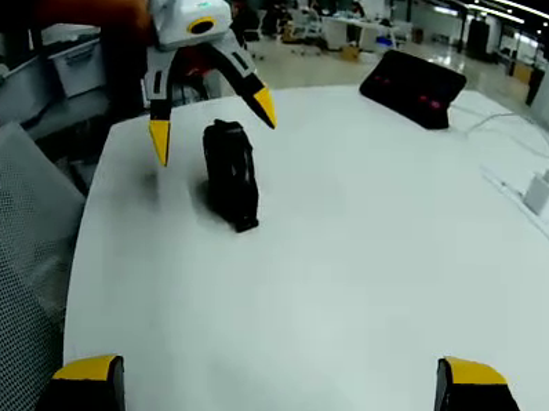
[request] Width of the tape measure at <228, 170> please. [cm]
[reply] 5 cm
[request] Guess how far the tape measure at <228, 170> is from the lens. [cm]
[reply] 29 cm
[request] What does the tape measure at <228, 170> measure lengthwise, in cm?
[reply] 12 cm
